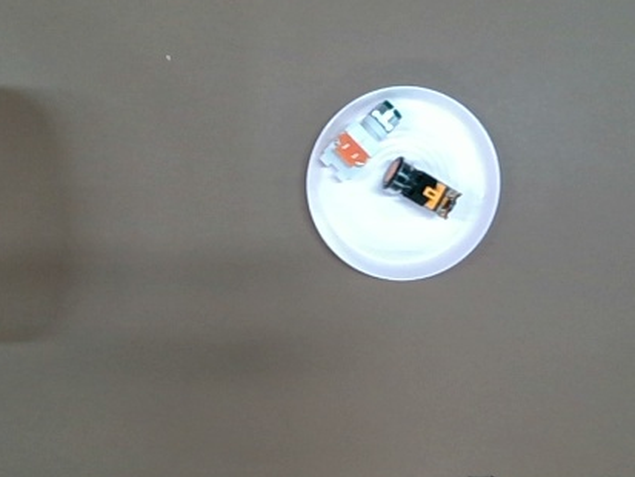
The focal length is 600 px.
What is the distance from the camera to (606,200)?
1.910 feet

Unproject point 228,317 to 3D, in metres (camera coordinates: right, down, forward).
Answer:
(-0.091, 0.081, 0.608)

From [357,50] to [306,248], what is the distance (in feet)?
0.648

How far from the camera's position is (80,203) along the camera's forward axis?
60.3 cm

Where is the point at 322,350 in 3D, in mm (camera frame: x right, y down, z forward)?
(5, 115, 607)

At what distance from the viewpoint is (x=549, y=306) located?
59.4 centimetres

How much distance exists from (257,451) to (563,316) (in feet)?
1.139

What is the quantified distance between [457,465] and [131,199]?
435mm

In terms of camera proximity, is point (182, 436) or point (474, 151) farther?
point (182, 436)

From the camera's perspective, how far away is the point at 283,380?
0.612m

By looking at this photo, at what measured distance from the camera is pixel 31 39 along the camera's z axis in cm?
59.0

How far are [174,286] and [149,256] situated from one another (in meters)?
0.039

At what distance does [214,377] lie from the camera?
0.614 meters

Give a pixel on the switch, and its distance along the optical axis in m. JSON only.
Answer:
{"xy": [423, 188], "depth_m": 0.559}

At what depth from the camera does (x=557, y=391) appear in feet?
1.972

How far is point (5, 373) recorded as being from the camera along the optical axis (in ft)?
2.042
